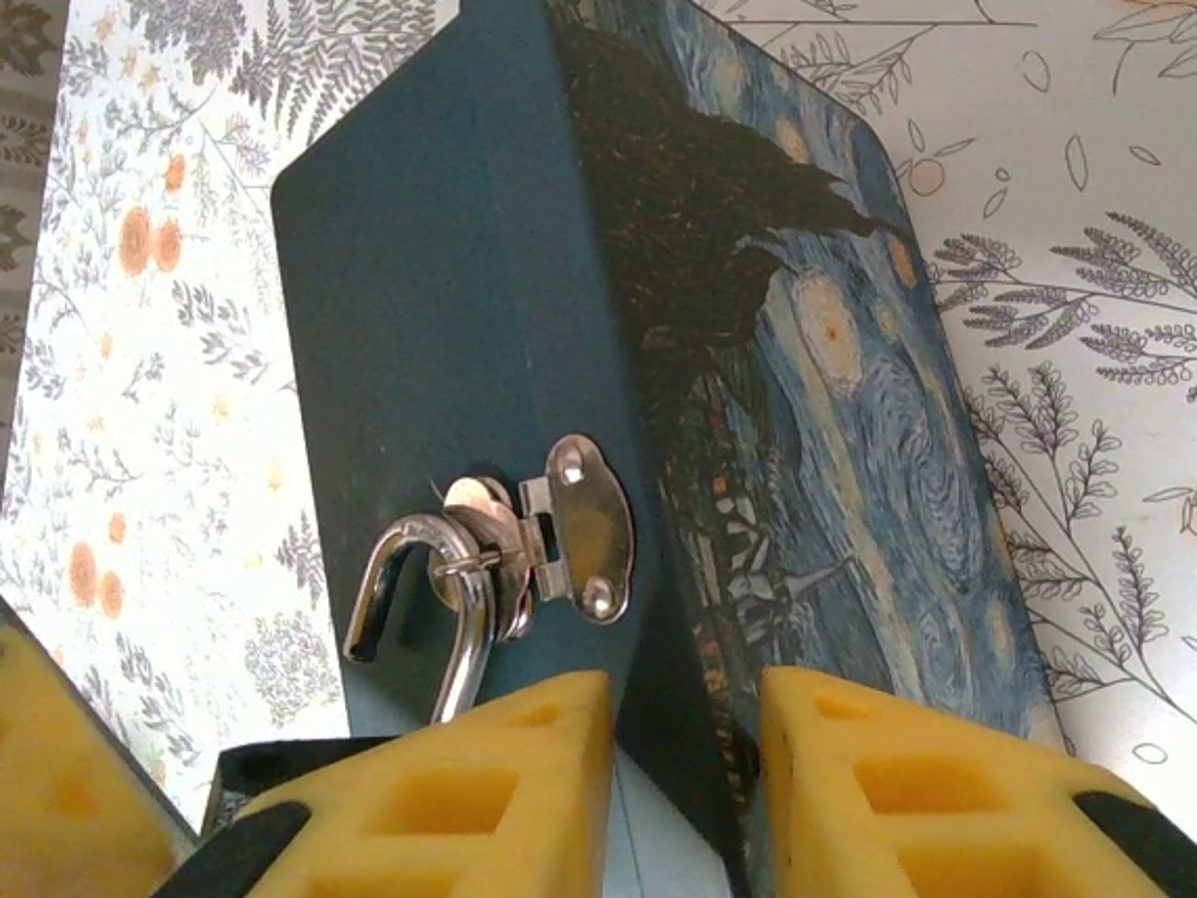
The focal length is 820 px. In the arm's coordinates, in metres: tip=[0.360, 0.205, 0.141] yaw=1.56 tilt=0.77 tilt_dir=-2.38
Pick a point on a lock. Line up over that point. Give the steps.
Lock: pixel (499, 564)
Going straight down, the gripper lands at: (686, 706)
Error right in the image ~ -0.028 m
Error up in the image ~ 0.015 m
Image right, in the arm's axes = (cos(yaw), sin(yaw)) = (cos(1.56), sin(1.56)) = (0.011, 1.000)
Image up, in the arm's axes = (-sin(yaw), cos(yaw)) = (-1.000, 0.011)
Move = error right * image right + error up * image up = -0.028 * (0.011, 1.000) + 0.015 * (-1.000, 0.011) = (-0.015, -0.028) m
New position = tip + move = (0.360, 0.205) + (-0.015, -0.028) = (0.345, 0.177) m
Distance to move = sqrt((-0.015)**2 + (-0.028)**2) = 0.032 m
Lined up before the move (within 0.02 m)? 0.032 >= 0.02, so no
